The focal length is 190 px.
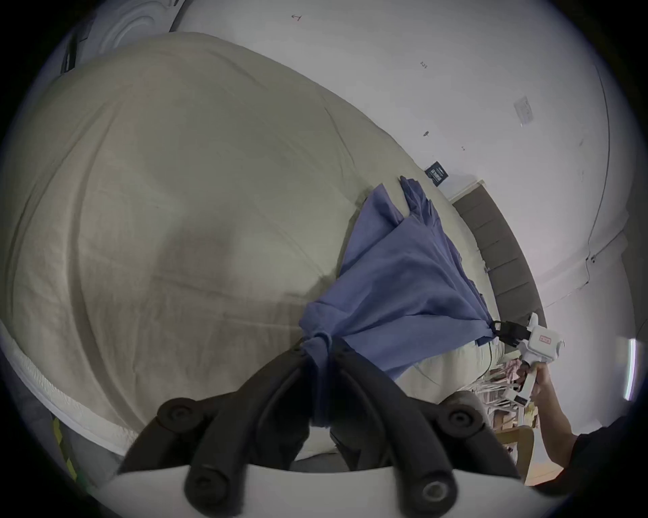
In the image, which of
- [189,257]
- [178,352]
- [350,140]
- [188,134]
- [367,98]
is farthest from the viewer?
[367,98]

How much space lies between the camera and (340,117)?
0.44 m

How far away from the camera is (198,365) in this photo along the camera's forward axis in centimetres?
8.2

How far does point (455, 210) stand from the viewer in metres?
1.07

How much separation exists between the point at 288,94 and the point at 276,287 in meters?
0.43

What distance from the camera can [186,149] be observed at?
0.13 m

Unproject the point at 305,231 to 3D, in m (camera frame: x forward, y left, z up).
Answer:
(0.176, 0.018, 0.027)

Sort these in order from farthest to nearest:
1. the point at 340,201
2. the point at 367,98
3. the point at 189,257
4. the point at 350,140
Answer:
the point at 367,98 > the point at 350,140 > the point at 340,201 > the point at 189,257

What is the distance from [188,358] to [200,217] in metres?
0.10

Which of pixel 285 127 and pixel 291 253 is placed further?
pixel 285 127

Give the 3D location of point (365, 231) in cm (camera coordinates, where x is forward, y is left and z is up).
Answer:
(22.6, -5.0, 3.4)

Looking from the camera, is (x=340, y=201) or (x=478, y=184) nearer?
(x=340, y=201)

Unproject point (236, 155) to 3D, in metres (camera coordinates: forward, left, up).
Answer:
(0.160, 0.088, 0.105)

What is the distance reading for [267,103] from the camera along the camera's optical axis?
0.24 meters

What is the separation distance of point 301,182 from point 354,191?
98mm

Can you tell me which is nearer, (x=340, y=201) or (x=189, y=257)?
(x=189, y=257)

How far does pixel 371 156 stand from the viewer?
418 millimetres

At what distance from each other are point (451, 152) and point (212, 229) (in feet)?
4.68

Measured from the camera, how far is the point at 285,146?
214 mm

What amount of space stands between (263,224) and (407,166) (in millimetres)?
767

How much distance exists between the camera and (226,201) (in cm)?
13.7

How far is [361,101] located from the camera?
774mm

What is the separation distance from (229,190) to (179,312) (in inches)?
4.09
